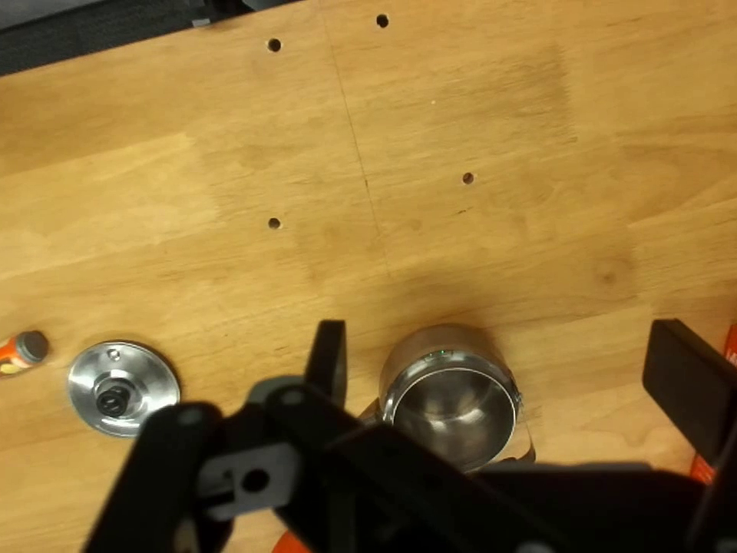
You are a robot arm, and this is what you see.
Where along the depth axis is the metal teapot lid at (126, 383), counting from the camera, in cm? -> 49.0 centimetres
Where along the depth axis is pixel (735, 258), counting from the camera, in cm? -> 46.1 centimetres
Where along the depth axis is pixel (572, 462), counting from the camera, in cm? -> 53.4 centimetres
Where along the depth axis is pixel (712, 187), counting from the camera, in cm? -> 44.1 centimetres
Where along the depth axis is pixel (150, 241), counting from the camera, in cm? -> 46.8 centimetres
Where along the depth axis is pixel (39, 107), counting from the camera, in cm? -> 43.6 centimetres
